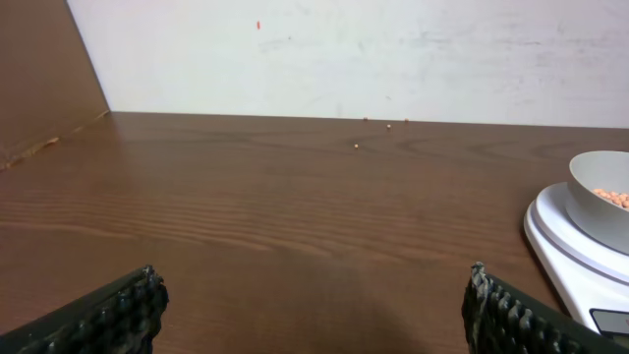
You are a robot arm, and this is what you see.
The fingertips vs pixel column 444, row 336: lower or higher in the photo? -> higher
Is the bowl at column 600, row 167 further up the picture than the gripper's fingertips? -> yes
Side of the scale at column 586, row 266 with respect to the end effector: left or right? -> right
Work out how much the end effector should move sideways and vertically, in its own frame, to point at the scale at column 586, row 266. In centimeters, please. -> right: 22.7 / down: 11.2
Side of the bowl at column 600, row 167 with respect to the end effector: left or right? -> right
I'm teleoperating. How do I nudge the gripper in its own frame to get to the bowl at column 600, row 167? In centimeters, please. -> right: 28.4 / down: 5.8 / forward: 21.9
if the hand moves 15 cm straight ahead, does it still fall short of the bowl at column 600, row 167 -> yes
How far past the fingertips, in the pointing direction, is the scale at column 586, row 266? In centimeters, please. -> 13.6
